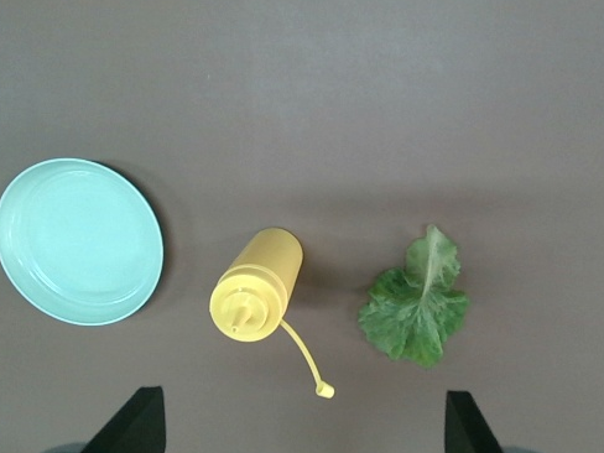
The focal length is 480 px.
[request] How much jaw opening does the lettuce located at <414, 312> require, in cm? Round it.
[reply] 11 centimetres
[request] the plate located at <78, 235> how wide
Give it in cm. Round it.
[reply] 20 centimetres
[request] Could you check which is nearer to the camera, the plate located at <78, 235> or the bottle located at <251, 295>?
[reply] the bottle
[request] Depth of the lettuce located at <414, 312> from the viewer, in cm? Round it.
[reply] 55 centimetres
